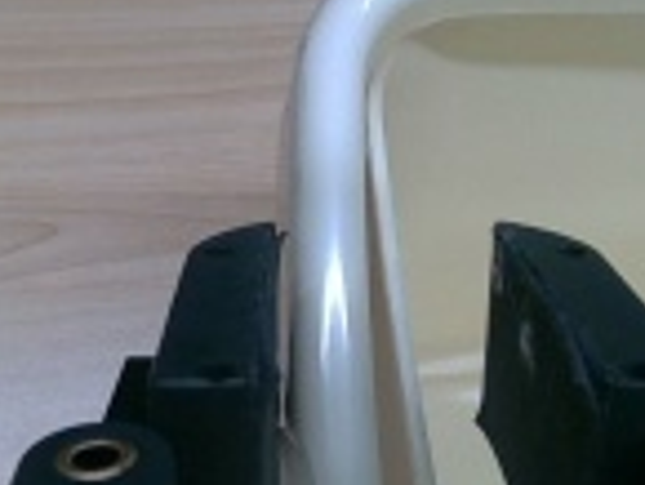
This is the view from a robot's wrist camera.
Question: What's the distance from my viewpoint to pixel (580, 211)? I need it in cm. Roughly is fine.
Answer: Maybe 19 cm.

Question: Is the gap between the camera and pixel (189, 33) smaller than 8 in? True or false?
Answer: False.

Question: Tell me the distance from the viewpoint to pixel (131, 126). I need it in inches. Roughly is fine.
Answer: Depth: 12 in.

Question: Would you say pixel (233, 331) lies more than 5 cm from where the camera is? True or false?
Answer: True.

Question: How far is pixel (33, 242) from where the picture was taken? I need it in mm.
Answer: The camera is 283 mm from pixel (33, 242).

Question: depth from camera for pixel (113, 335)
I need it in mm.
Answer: 270 mm from the camera.

